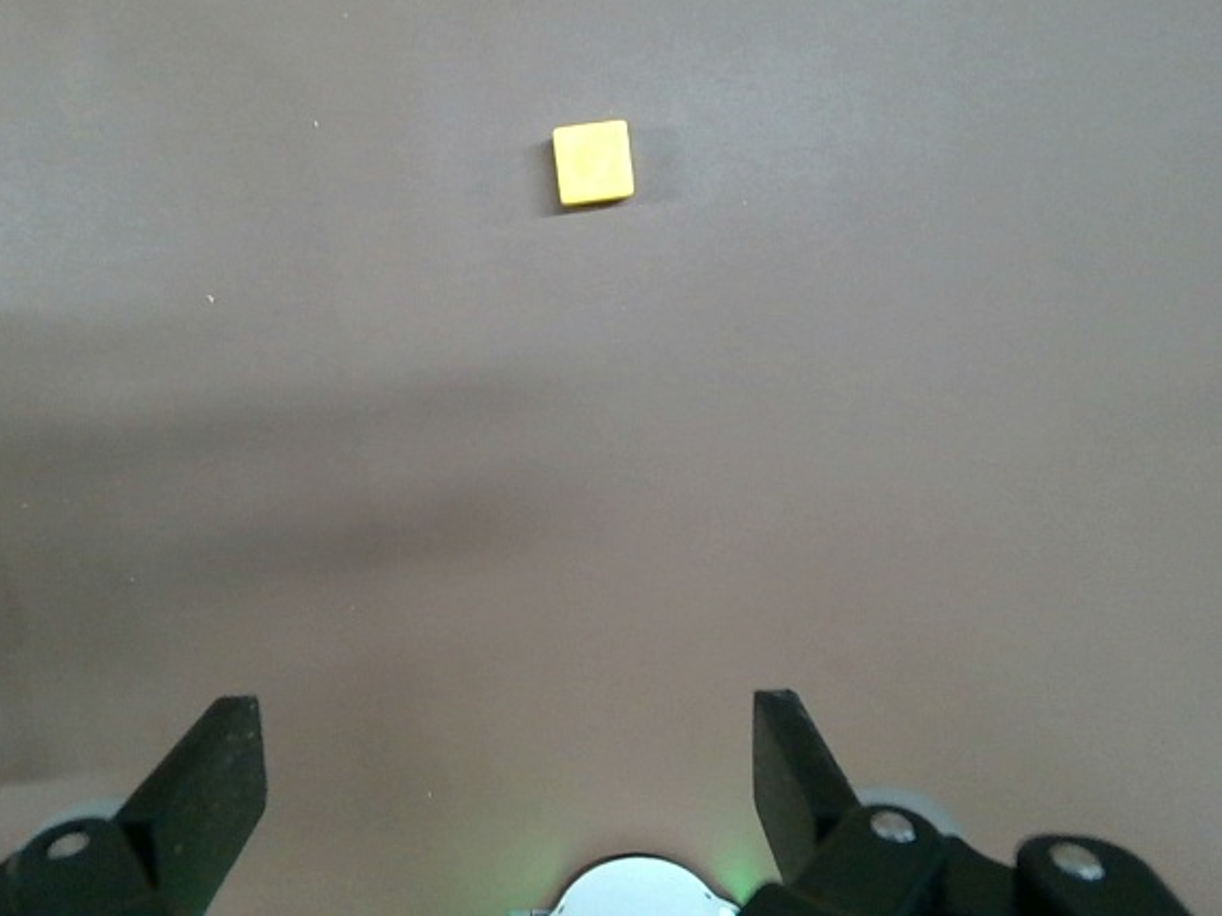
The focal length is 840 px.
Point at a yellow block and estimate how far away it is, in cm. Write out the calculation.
Position in the image: (593, 149)
Edge pixels: (589, 123), (598, 202)
Size in pixels = sqrt((598 - 589)^2 + (202 - 123)^2) = 80 px
True size: about 5.2 cm
Distance = focal length * true size / size in pixels = 840 * 5.2 / 80 = 54.6 cm
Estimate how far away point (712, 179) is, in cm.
60.0
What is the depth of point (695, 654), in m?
0.665
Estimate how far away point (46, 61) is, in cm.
59.5
